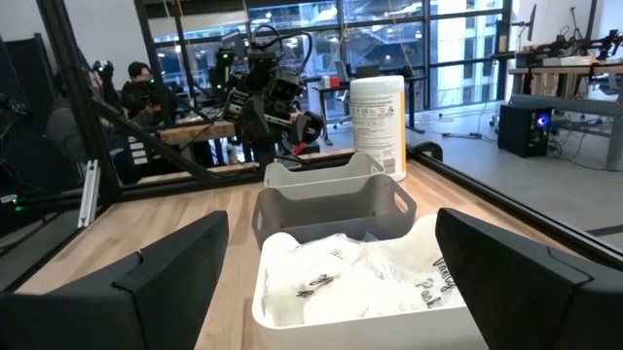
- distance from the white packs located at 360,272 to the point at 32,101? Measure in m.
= 4.03
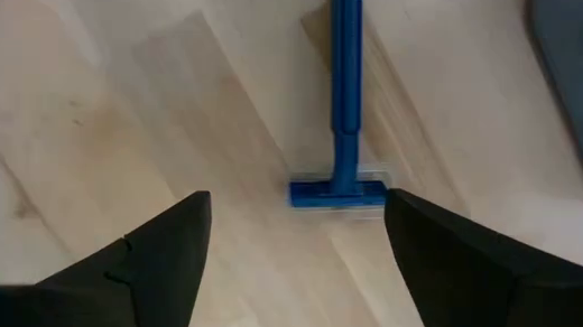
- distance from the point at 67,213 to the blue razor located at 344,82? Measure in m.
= 0.11
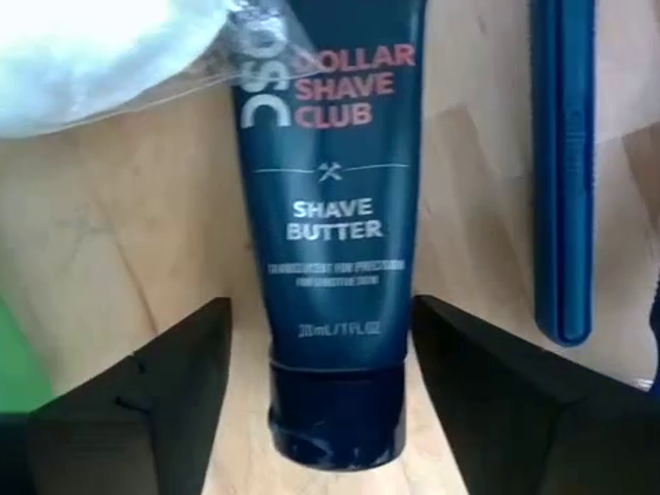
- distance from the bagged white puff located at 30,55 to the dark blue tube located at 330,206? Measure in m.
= 0.06
